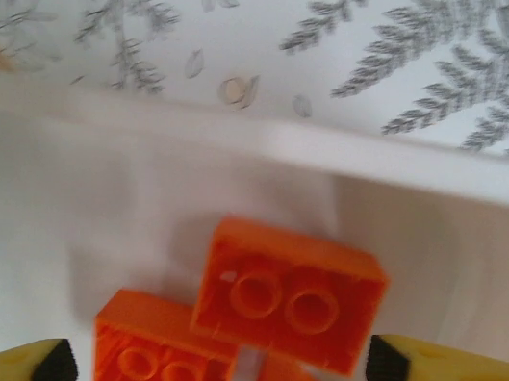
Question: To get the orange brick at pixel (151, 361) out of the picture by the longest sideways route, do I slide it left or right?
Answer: right

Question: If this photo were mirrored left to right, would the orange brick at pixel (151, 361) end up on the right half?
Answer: yes

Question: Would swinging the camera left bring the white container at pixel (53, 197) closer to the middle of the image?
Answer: yes

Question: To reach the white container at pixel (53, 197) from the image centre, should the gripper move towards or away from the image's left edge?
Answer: towards

